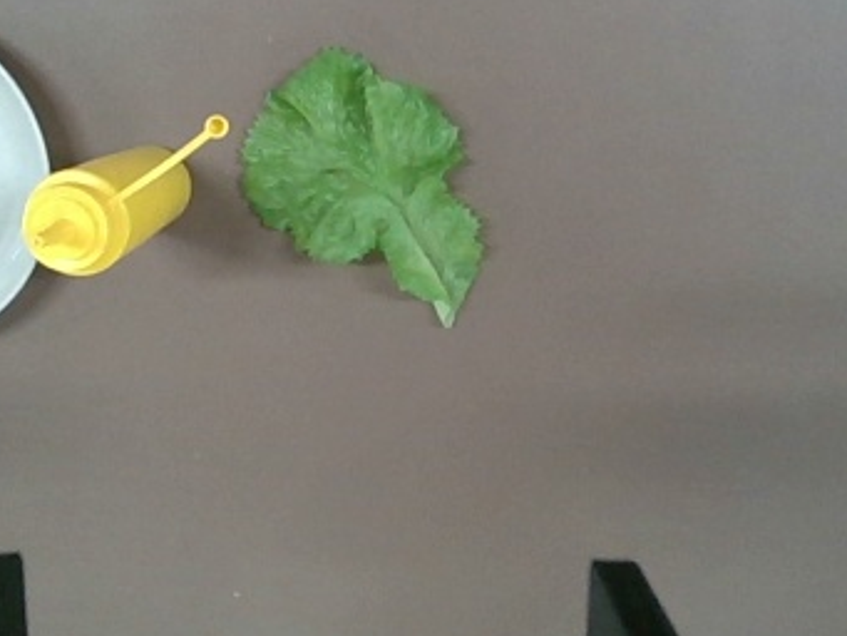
The distance from the fingertips to the yellow bottle at 93,209 is 0.28 metres.
In the wrist camera frame, the gripper points at the lettuce leaf at 348,155 by going up.
The lettuce leaf at 348,155 lies ahead of the gripper tips, along the gripper axis, by 0.39 metres.
